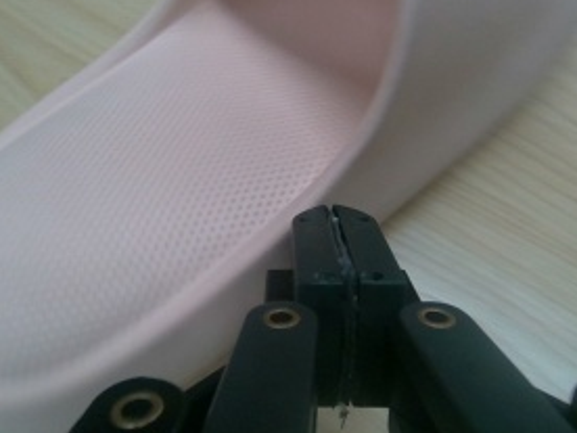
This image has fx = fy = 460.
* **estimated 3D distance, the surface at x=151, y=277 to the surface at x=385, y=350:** 6 centimeters
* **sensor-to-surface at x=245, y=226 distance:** 12 centimeters
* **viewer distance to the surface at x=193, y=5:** 18 centimeters
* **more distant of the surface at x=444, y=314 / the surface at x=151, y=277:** the surface at x=151, y=277
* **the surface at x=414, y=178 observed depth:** 13 centimeters
